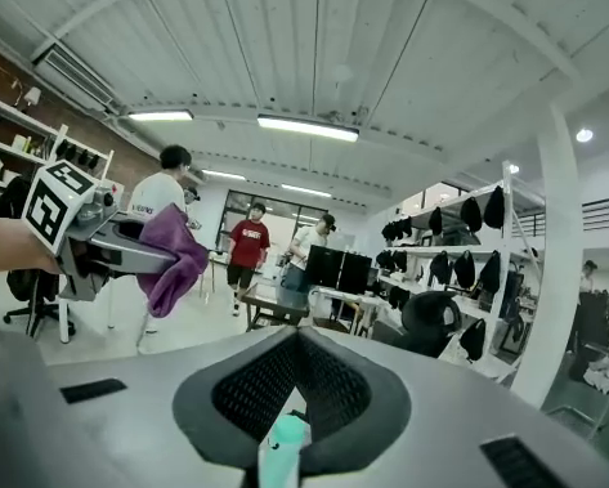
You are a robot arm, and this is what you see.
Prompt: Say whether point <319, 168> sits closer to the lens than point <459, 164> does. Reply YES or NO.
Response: NO.

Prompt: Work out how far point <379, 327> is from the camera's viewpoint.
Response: I'd estimate 4.3 feet.

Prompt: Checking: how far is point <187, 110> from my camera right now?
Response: I'd estimate 6.9 feet.

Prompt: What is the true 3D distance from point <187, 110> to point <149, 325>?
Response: My estimate is 9.2 feet.

